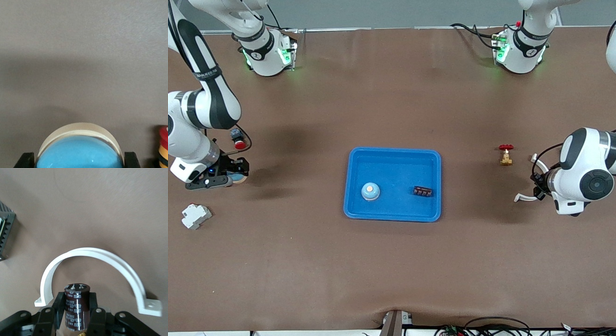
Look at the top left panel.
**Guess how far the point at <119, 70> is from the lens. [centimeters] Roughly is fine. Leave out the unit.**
21

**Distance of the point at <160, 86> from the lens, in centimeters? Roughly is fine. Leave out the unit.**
21

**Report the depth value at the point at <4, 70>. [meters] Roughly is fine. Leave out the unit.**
0.22

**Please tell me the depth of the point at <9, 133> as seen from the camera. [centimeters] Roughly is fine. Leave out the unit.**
23

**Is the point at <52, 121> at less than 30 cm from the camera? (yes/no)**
Yes.

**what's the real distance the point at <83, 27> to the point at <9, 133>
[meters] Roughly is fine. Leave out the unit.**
0.13

